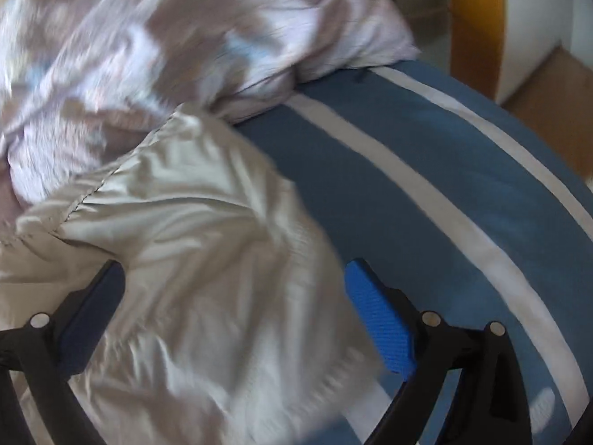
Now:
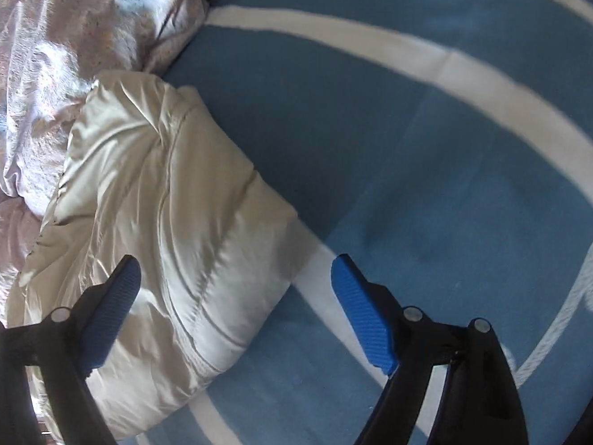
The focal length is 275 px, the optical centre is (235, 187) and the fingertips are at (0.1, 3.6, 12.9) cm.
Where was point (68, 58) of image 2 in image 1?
[154, 61]
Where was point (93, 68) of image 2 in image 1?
[169, 87]
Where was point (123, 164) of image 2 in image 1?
[214, 238]
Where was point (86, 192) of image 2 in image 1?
[125, 233]
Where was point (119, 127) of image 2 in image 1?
[214, 196]
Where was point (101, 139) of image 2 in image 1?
[182, 194]
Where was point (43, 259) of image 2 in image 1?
[30, 269]
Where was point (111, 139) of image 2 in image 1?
[196, 202]
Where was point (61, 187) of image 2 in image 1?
[86, 204]
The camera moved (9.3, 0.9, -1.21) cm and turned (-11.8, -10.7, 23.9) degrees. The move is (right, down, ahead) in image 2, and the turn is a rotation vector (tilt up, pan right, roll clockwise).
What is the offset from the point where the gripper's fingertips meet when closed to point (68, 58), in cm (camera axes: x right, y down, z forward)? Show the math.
Match in image 1: (154, 61)
Lens distortion: too large to triangulate
Depth by eye ~ 22.8 cm
Right of the camera ~ -17.7 cm
Down from the camera ~ -13.7 cm
Offset = (right, down, depth) - fingertips = (-17.7, -13.7, 22.8) - (0.1, 3.6, 12.9) = (-17.8, -17.3, 9.9) cm
If I closed now, would that point be between the fingertips? no
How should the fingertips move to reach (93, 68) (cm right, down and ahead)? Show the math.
Match in image 1: (169, 87)
Lens distortion: too large to triangulate
Depth by eye ~ 25.7 cm
Right of the camera ~ -15.9 cm
Down from the camera ~ -13.4 cm
Offset = (right, down, depth) - fingertips = (-15.9, -13.4, 25.7) - (0.1, 3.6, 12.9) = (-16.0, -17.0, 12.8) cm
If I closed now, would that point be between the fingertips? no
